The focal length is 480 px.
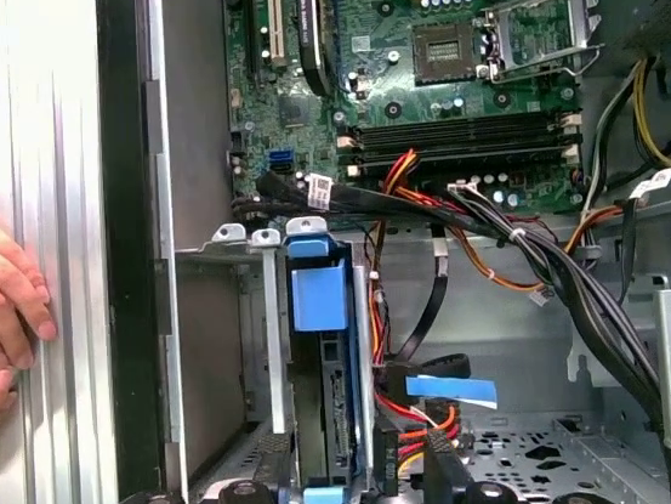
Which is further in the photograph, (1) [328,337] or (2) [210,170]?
(2) [210,170]

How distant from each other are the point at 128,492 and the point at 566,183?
31.2 cm

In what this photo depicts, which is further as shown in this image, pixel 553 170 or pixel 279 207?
pixel 553 170

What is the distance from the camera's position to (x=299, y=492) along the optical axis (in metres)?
0.199

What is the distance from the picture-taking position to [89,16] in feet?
1.294

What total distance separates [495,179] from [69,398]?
0.368 m

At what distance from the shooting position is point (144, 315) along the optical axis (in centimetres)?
19.3

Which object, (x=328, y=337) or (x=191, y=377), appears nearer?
(x=328, y=337)

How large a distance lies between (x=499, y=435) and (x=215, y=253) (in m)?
0.228

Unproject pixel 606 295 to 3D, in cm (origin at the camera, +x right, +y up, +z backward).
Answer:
(13.6, -2.2, -24.2)

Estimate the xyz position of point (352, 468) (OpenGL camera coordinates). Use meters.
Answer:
(0.007, -0.093, -0.205)

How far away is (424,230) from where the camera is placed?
348mm

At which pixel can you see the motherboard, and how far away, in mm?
(427,77), 340 mm

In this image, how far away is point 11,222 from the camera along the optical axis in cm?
39.3

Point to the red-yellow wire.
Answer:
(411,445)

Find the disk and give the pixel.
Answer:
(322, 330)

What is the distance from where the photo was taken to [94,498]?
37.4cm

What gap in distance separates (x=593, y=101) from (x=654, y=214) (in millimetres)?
135

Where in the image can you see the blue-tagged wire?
(450, 389)

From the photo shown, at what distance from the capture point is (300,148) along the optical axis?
0.350m

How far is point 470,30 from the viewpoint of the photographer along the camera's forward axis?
0.339 metres
